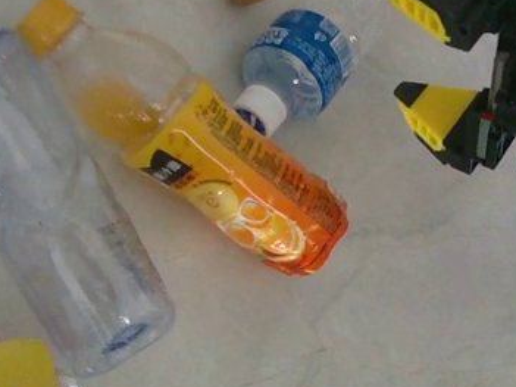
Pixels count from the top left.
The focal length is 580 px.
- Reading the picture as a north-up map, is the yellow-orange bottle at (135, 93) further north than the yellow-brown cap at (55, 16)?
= no
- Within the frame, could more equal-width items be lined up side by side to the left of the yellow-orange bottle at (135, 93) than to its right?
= no
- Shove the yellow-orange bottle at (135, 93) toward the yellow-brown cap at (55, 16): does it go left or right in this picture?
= left
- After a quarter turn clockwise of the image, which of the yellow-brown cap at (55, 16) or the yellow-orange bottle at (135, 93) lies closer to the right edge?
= the yellow-brown cap
